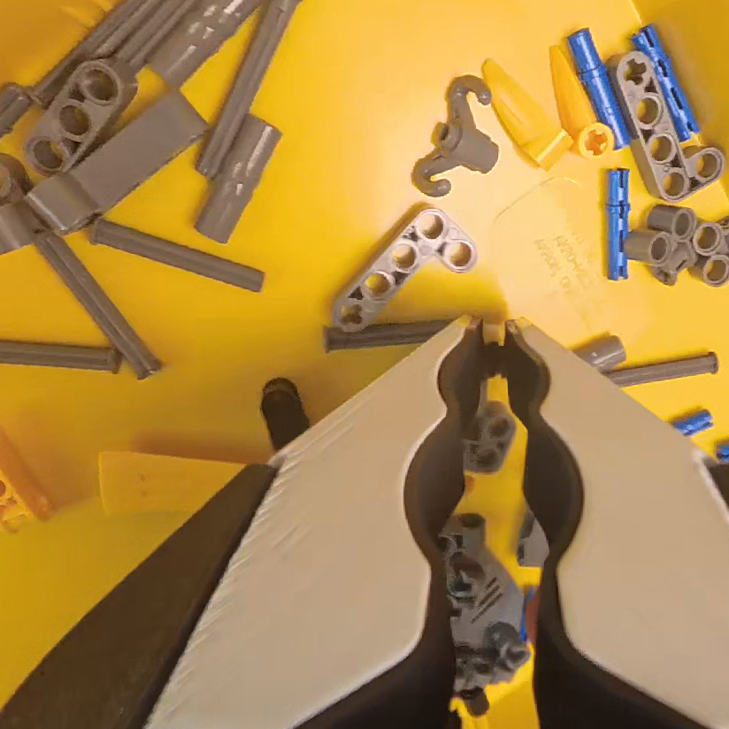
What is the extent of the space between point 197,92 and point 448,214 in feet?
0.166

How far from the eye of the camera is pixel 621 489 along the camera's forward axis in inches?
3.39

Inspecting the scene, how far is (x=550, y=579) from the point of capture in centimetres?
7.6

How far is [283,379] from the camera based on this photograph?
160 mm

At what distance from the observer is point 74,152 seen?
0.141 metres

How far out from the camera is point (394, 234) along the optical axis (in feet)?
0.495

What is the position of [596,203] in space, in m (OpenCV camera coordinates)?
(0.052, -0.035, 0.150)

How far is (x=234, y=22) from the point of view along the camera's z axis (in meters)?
0.134

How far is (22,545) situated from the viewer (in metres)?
0.173

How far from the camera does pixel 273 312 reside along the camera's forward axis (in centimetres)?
15.6

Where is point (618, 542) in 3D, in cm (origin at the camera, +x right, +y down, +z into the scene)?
(3.0, 2.1, 7.8)

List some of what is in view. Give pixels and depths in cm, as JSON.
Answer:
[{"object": "grey L-shaped beam", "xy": [404, 260], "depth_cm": 15.0}]
